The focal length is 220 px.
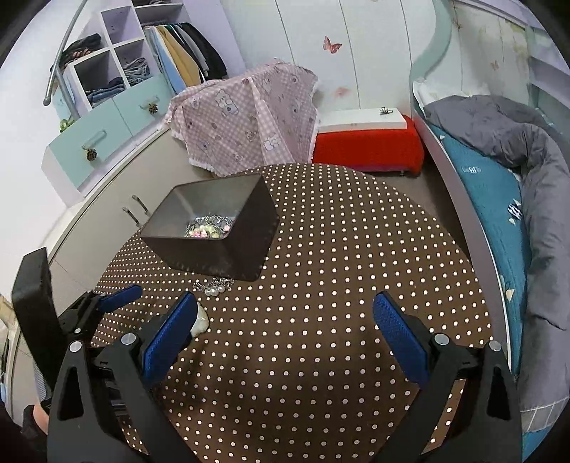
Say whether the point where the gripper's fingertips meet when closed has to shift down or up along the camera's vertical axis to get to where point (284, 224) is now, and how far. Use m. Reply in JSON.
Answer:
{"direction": "up", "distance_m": 0.046}

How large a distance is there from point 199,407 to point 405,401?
169mm

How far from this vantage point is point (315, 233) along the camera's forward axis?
240 millimetres

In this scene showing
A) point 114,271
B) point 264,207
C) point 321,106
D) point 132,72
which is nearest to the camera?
point 264,207

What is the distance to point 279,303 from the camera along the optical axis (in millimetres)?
195

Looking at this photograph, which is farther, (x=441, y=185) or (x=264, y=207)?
(x=441, y=185)

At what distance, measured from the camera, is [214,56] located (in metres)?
1.04

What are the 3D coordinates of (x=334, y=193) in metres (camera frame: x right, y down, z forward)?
(0.064, -0.049, 0.272)

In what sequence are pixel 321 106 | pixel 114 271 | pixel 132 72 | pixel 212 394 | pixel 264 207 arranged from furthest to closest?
pixel 321 106 > pixel 132 72 > pixel 114 271 > pixel 264 207 > pixel 212 394

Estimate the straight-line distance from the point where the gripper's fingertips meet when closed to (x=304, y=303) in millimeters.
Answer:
67

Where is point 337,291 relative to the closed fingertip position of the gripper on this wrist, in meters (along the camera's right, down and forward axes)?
(0.046, 0.016, 0.058)

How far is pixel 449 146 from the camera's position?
0.72 metres

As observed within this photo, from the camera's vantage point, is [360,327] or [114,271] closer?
[360,327]

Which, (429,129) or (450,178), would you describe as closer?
(450,178)

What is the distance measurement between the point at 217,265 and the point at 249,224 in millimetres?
54

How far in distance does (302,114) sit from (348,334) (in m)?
1.21

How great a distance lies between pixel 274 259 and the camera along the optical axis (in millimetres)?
233

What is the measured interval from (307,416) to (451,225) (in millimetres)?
1192

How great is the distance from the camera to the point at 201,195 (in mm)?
276

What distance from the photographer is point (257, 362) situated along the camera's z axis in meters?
0.16

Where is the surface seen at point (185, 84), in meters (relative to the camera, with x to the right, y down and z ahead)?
(-0.537, -0.807, 0.912)

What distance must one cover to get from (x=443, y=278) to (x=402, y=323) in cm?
12.8

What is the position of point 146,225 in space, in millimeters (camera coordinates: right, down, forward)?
(-170, -8, 236)

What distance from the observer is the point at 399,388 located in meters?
0.11

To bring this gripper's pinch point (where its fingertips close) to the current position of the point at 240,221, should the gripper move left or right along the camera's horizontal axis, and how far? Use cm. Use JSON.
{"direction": "left", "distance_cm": 3.9}

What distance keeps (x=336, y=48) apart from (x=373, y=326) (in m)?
1.54

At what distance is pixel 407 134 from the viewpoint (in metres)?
1.03
